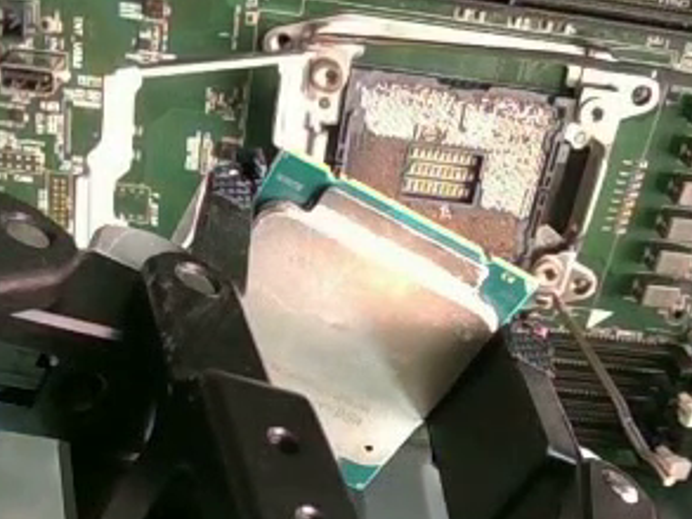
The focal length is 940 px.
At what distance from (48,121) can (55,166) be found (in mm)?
12

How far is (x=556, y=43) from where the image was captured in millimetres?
243

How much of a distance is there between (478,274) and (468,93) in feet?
0.362

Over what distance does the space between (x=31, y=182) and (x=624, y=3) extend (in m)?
0.159

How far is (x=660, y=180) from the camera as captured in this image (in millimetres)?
261

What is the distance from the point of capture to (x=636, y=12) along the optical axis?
0.241m

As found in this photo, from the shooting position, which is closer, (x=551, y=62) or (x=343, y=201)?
(x=343, y=201)

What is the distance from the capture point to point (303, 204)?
140mm

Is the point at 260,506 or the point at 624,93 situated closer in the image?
the point at 260,506

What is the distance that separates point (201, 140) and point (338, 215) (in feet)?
0.391

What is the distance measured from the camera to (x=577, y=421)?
294 millimetres

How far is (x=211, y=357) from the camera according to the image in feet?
0.334

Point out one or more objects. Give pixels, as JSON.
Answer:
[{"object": "thin wire lever", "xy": [615, 399]}]

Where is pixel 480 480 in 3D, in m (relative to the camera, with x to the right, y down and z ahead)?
(0.020, 0.032, 0.135)

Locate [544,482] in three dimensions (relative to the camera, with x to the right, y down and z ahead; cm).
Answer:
(2.7, 3.0, 12.5)

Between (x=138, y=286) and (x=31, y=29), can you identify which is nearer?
(x=138, y=286)

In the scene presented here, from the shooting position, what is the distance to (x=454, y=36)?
0.786 ft

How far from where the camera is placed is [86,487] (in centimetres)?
10.7
